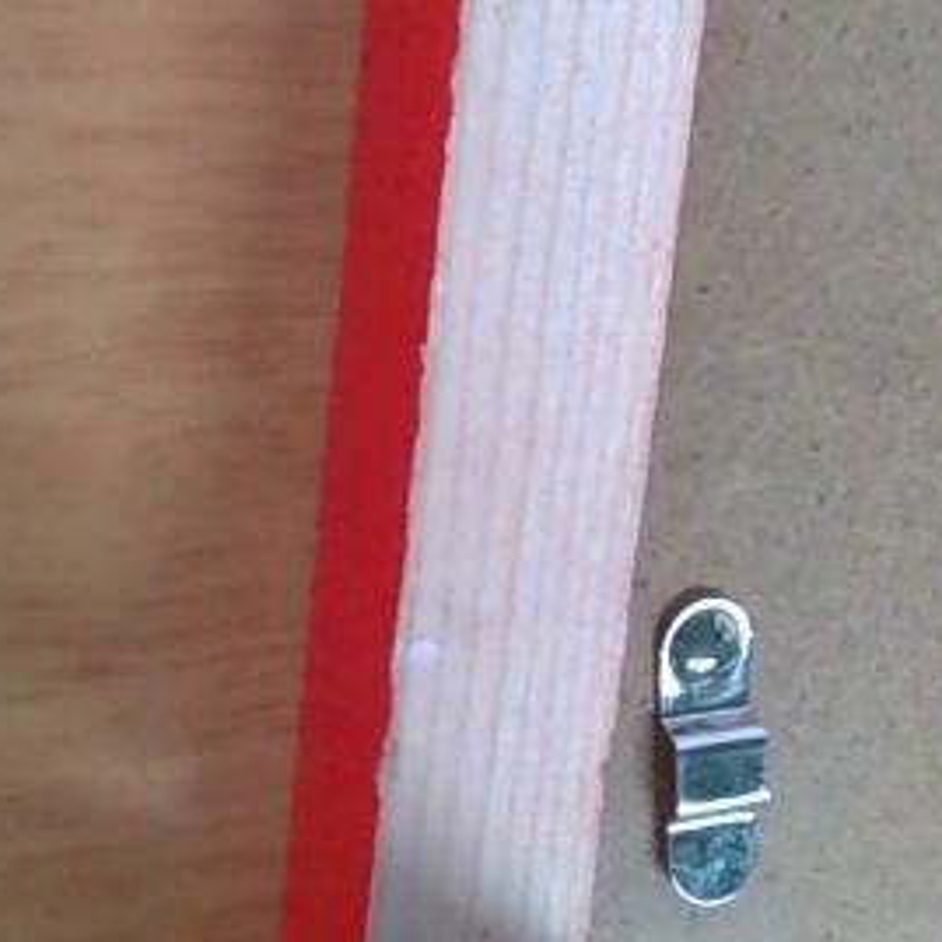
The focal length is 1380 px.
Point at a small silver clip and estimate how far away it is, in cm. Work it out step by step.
Position in the image: (719, 740)
Edge pixels: (706, 596), (721, 901)
Span in pixels = √((721 − 706)² + (901 − 596)²) = 305 px
Actual span ≈ 2.6 cm
Depth = focal length × actual span ÷ span in pixels = 1380 × 2.6 ÷ 305 = 11.8 cm
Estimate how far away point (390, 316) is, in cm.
8.8
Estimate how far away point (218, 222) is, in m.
0.094
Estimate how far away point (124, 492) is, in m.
0.096
